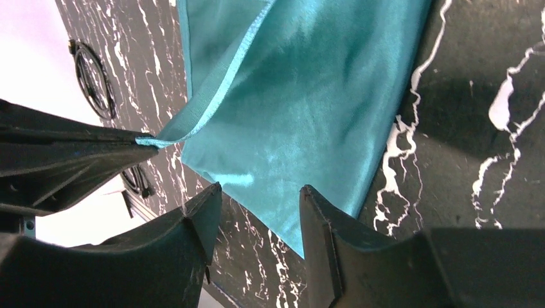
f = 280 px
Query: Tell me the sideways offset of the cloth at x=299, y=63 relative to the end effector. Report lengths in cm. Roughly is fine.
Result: right by 3
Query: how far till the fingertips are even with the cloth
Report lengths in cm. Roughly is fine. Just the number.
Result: 11
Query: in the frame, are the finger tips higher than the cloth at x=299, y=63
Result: no
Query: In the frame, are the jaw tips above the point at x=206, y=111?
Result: no
